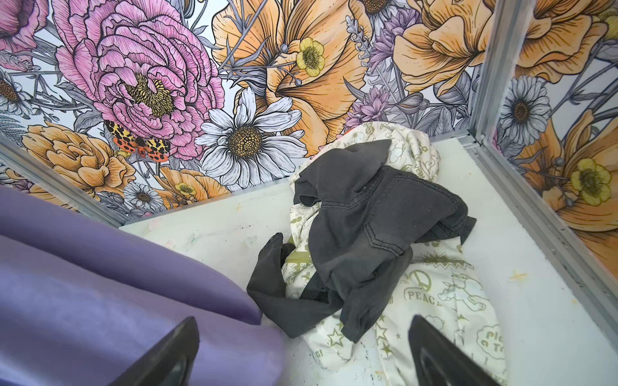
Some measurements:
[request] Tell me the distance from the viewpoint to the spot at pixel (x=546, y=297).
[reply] It's 28.6 cm away.
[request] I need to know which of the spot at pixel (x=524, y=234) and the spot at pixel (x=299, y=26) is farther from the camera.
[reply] The spot at pixel (x=299, y=26) is further away.
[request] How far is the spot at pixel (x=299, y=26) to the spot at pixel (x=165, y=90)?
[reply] Around 32.7 cm, point to point.
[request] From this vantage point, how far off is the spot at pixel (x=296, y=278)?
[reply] About 36.4 cm from the camera.
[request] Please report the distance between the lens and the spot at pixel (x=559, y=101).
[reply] The depth is 33.9 cm.
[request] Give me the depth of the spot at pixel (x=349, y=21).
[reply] Roughly 39.7 cm from the viewpoint.
